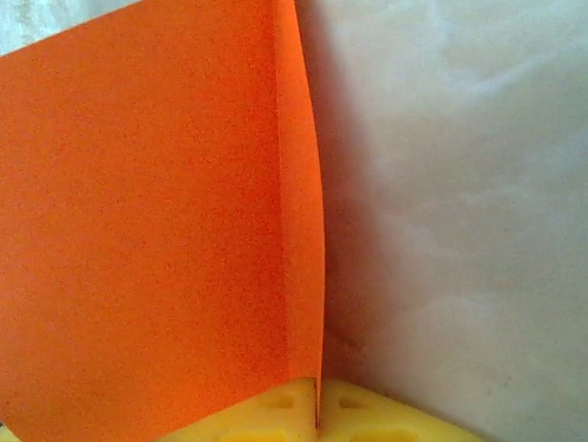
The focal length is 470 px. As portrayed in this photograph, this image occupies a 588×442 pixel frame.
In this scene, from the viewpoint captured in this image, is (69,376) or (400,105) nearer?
(400,105)

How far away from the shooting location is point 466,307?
67 mm

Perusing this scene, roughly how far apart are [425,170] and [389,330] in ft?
0.097

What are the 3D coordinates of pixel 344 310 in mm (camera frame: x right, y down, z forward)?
(10, 18, 91)

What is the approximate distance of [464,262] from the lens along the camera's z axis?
0.066 m

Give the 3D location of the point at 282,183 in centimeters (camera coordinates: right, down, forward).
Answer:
(-0.2, -0.7, 9.3)

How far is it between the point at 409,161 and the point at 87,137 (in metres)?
0.056

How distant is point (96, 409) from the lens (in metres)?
0.095

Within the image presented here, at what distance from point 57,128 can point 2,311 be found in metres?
0.034

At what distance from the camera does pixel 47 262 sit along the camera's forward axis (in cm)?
8.6

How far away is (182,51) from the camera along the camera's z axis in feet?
0.279

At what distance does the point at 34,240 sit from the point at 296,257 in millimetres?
48

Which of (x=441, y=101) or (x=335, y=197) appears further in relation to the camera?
(x=335, y=197)

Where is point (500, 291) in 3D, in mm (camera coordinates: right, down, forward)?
(28, 10, 62)

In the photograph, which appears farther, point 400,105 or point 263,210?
point 263,210

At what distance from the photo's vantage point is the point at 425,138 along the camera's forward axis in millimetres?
68

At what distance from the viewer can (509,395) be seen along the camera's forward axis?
63 mm

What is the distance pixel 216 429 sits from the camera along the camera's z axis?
0.231 ft

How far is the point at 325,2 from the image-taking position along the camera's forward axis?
0.265 feet

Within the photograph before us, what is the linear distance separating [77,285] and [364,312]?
5.4 cm
